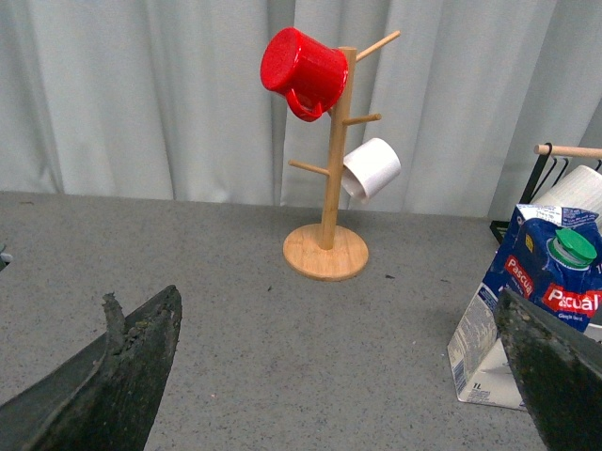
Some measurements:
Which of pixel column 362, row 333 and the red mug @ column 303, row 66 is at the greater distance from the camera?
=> Pixel column 362, row 333.
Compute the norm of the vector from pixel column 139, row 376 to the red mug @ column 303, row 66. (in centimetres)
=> 35 cm.
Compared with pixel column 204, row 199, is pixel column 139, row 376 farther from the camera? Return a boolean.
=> False
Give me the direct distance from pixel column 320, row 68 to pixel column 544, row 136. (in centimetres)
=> 47 cm.
